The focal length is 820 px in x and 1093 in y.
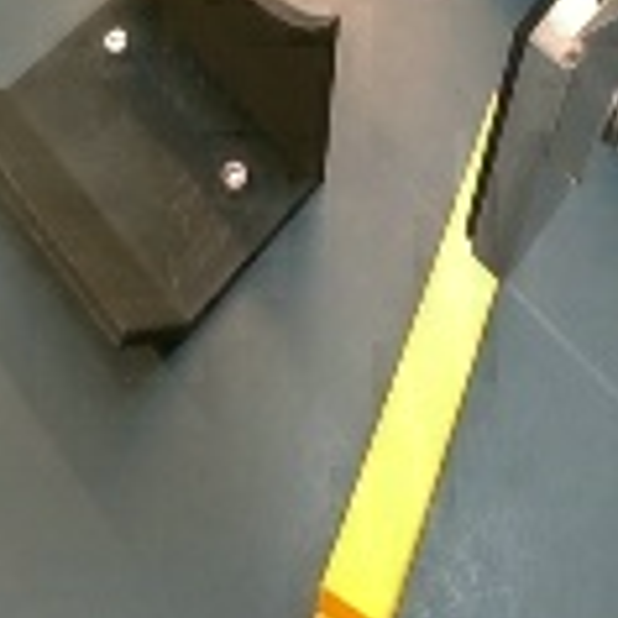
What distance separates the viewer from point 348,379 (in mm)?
312

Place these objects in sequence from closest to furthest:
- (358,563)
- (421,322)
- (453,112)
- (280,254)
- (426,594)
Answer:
(358,563) → (421,322) → (426,594) → (280,254) → (453,112)

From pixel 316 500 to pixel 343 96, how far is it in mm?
137

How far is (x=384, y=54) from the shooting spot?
37.0 cm

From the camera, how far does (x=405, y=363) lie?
0.257m

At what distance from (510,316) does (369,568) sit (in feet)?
0.399

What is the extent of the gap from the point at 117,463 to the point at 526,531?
14.4 cm

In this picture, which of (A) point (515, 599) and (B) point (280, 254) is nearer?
(A) point (515, 599)

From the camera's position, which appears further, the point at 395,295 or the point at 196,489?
the point at 395,295

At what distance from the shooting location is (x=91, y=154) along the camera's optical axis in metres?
0.333

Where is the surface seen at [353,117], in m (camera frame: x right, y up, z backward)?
(0.019, 0.063, -0.356)

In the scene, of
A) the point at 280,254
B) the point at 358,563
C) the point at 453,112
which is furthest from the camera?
the point at 453,112

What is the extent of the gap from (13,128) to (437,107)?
0.181 m

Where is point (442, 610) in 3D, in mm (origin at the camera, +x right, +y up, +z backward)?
(44, -74, -284)

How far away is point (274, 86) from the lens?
0.319 m

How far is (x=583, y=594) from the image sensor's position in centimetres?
28.9

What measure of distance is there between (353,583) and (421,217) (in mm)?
141

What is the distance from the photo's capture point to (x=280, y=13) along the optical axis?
293 millimetres

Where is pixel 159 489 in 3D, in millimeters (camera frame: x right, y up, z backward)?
(-53, -47, -293)

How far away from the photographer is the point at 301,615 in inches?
11.08

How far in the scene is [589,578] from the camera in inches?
11.47

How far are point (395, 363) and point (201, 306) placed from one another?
0.075 metres

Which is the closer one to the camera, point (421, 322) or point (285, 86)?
point (421, 322)
